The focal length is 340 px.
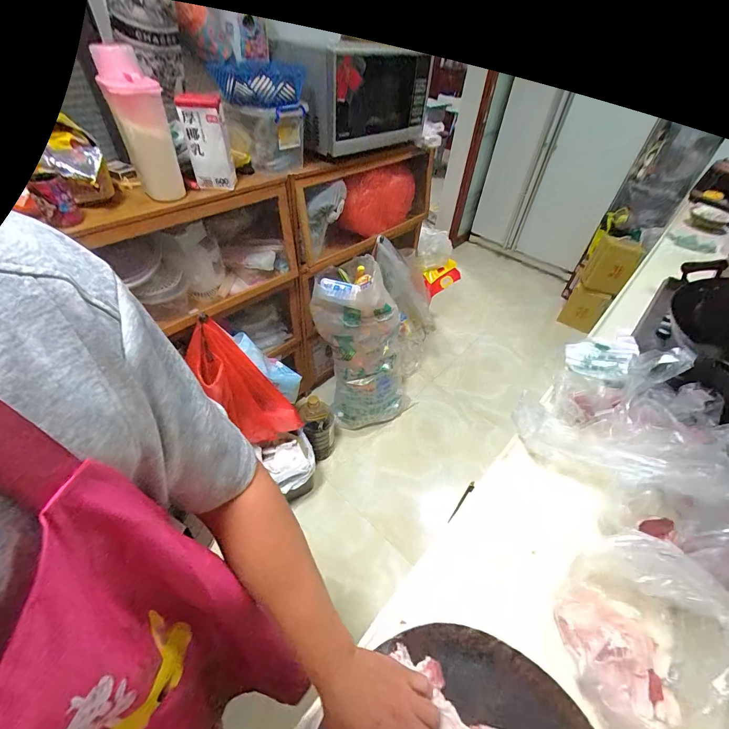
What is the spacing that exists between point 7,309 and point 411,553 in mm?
1404

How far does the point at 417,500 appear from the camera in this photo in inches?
58.61

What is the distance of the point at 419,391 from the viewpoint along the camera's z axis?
1.980m

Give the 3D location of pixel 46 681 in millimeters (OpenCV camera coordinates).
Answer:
(-147, 147, 159)

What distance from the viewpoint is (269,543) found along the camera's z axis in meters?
0.375

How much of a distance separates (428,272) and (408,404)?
2.678 ft

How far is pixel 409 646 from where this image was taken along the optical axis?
44.8 cm

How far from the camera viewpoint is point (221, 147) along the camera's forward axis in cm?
87.6

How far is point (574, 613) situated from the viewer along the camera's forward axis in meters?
0.491

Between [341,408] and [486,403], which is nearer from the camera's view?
[341,408]

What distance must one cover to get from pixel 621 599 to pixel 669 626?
0.195 ft

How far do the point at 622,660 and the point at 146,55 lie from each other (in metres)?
1.392

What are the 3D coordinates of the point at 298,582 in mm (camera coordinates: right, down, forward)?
(-73, 242, 381)

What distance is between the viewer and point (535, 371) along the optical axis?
2.042 m

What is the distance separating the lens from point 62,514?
187mm

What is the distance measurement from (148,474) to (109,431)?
6.5 centimetres

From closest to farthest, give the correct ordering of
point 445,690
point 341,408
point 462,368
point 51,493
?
point 51,493
point 445,690
point 341,408
point 462,368

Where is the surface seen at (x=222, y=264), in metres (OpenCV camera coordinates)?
(-0.464, -0.325, 1.122)

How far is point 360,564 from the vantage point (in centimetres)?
130.4

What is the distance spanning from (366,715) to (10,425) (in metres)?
0.409

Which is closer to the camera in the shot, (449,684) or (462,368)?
(449,684)

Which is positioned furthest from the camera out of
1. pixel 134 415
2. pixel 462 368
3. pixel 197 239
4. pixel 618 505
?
pixel 462 368

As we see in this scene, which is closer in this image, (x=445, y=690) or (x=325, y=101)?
(x=445, y=690)
